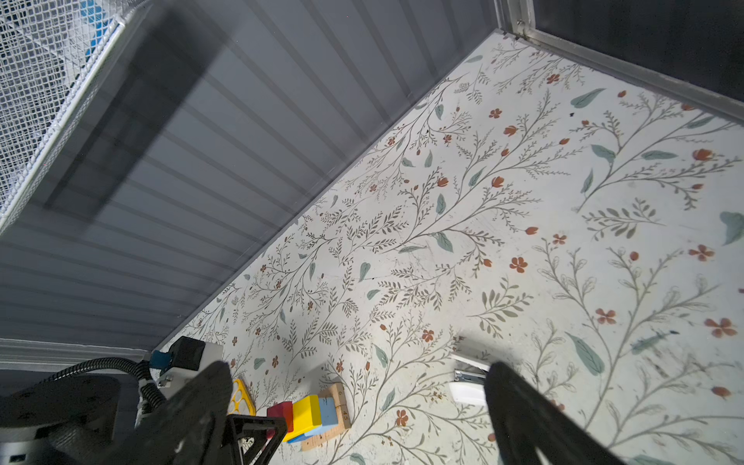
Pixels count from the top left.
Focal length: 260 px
Give me the in-plane correction for aiming the gripper at the yellow cube near (306, 409). I need it in mm. -> left: 59, down: 230
Along the approach direction, how far is the yellow cube near (306, 409) past the fingertips? I need it in mm. -> 122
